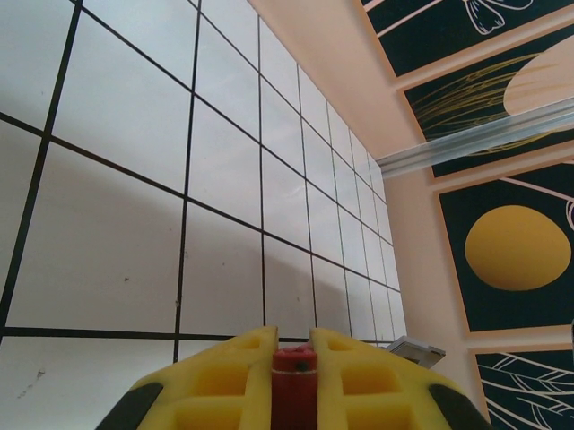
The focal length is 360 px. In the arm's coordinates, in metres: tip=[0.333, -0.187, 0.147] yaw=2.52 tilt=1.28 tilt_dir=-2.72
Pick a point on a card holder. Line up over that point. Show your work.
Card holder: pixel (294, 394)
Where the gripper would land: (24, 372)
Error right in the image ≈ -0.024 m (as if seen from straight overhead; perspective puts the point's pixel right of the landing spot)
Error up in the image ≈ -0.013 m
Image right, in the arm's axes = (cos(yaw), sin(yaw)) = (cos(2.52), sin(2.52)) = (-0.813, 0.582)
Image up, in the arm's axes = (-sin(yaw), cos(yaw)) = (-0.582, -0.813)
Move = error right × image right + error up × image up = -0.024 × (-0.813, 0.582) + (-0.013) × (-0.582, -0.813) = (0.027, -0.003) m
Goal = tip + move = (0.333, -0.187) + (0.027, -0.003) = (0.360, -0.190) m
Distance to move = √(0.027² + (-0.003)²) = 0.027 m
Lined up before moving (within 0.02 m)? 0.027 ≥ 0.02, so no
